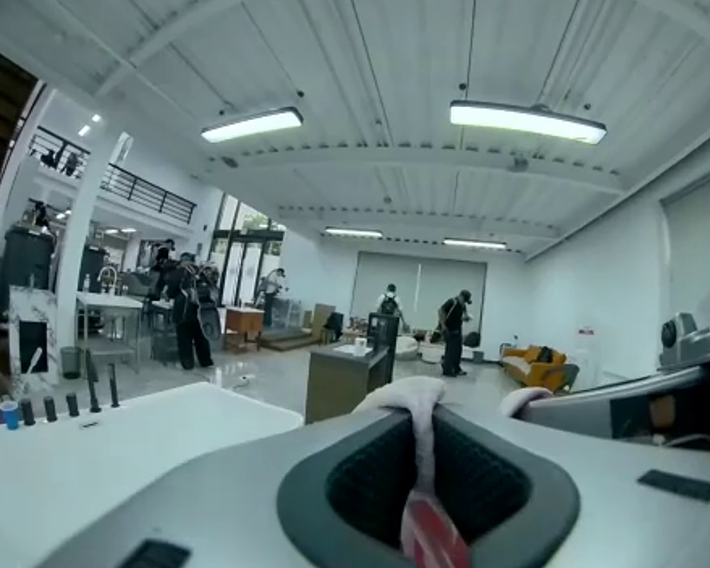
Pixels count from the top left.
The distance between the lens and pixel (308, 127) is 245.9 cm.
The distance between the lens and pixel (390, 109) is 196.5 cm.
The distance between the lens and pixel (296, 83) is 185.8 cm.
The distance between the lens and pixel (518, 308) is 451.7 cm.
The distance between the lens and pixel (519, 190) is 263.7 cm.
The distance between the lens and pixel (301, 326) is 597.0 cm.
